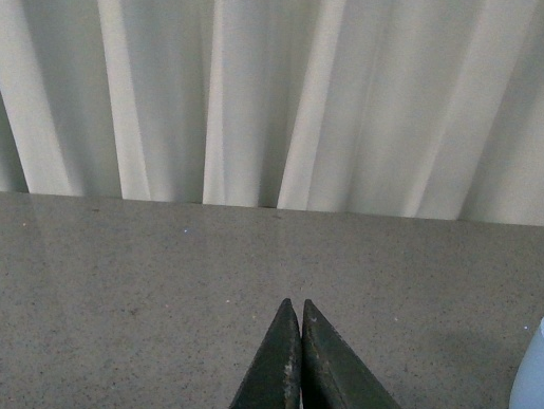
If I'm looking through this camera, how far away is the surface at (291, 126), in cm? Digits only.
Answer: 61.3
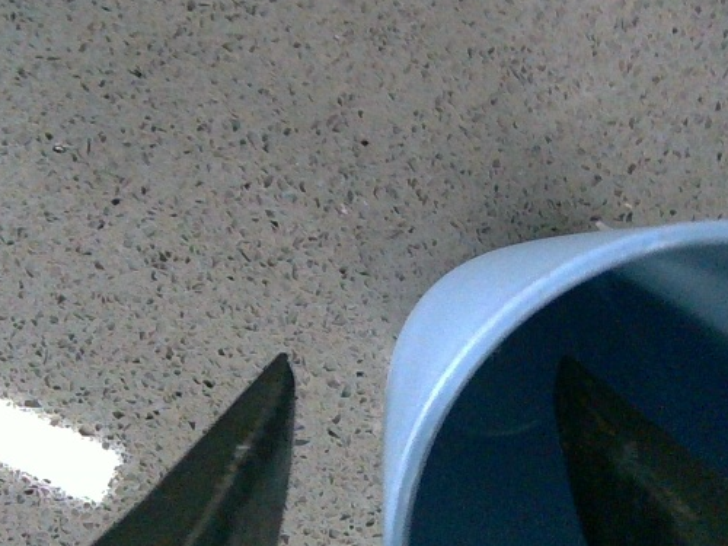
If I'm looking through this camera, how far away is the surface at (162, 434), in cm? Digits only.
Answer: 17.0
